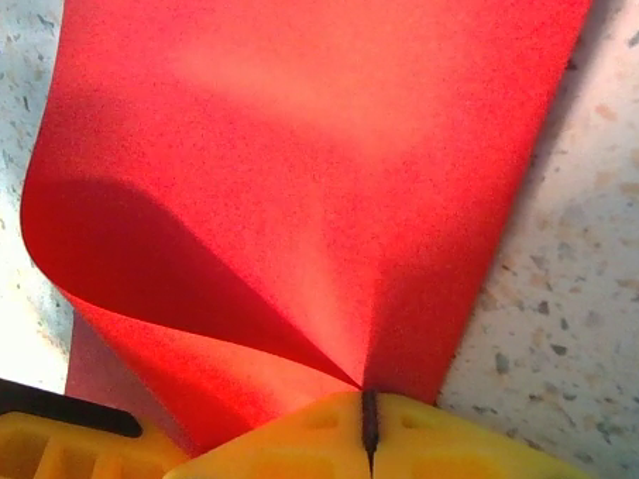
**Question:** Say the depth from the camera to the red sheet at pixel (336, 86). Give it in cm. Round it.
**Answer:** 8 cm, roughly.

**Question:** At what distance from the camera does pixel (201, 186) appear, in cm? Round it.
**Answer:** I'd say 10 cm.

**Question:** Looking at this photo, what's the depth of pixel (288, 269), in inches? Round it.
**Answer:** Approximately 4 in.

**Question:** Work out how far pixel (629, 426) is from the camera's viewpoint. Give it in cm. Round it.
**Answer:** About 7 cm from the camera.

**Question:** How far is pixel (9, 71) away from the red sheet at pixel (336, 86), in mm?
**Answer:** I get 105 mm.

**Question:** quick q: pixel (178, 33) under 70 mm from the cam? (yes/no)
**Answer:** No.

